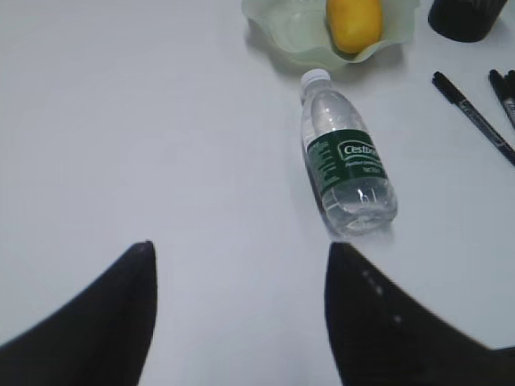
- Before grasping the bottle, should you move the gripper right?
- Yes
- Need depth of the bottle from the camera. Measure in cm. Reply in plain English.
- That's 35.6 cm.
